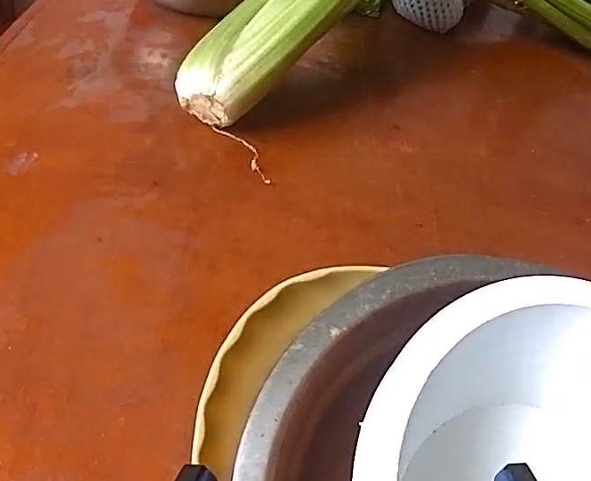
Q: How far is the round orange table located at [56, 210] from where the picture was taken?
(1) 25 cm
(2) 39 cm
A: 1
Q: How far is the white bowl located at [589, 388] from where the picture was taken?
(1) 14 cm
(2) 28 cm
A: 1
Q: How far is the spot at pixel [508, 218] from where the picture was taken?
(1) 84 cm
(2) 51 cm
(3) 18 cm
(4) 30 cm
A: 4
Q: How far is the spot at pixel [267, 20] from where the picture was taken?
(1) 49 cm
(2) 29 cm
A: 2
Q: How far is the steel bowl located at [278, 423] from where the picture was taken?
(1) 12 cm
(2) 7 cm
A: 1
Q: How far is the yellow scalloped plate located at [247, 352] from where the picture was taken?
(1) 7 cm
(2) 4 cm
(3) 15 cm
A: 3
Q: closer to camera: the spot at pixel [235, 68] or the spot at pixel [10, 467]?
(1) the spot at pixel [235, 68]
(2) the spot at pixel [10, 467]
A: 2
